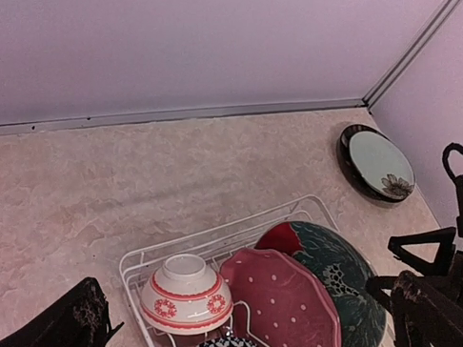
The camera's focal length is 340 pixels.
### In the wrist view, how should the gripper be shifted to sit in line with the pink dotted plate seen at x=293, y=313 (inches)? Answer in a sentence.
To line the gripper up with the pink dotted plate, it should move 2.2 in right and 9.6 in down.

